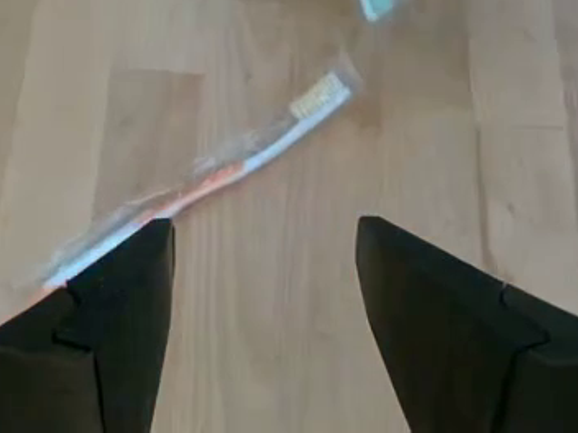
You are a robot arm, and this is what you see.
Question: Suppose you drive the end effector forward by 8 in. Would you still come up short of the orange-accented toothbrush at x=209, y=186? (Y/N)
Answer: N

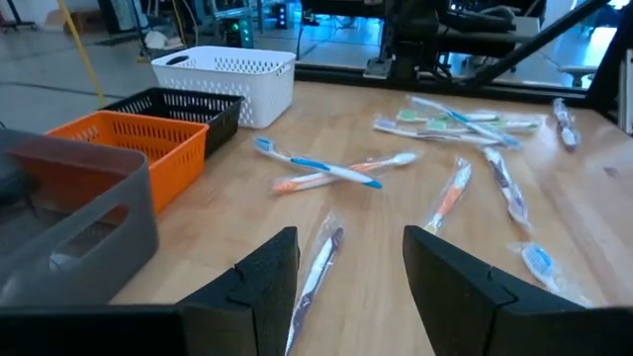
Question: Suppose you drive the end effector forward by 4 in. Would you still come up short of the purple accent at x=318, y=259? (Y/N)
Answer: Y

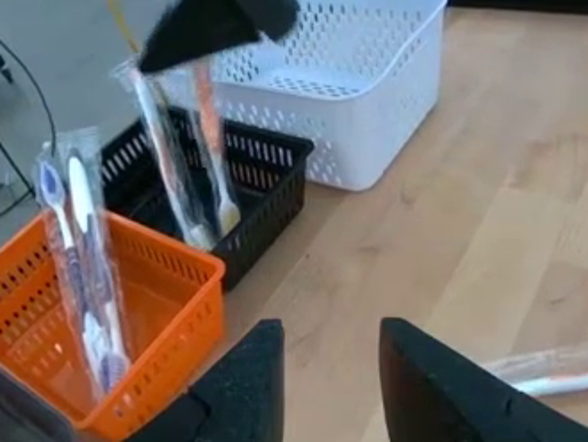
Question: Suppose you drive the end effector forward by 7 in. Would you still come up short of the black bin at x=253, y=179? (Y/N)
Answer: Y

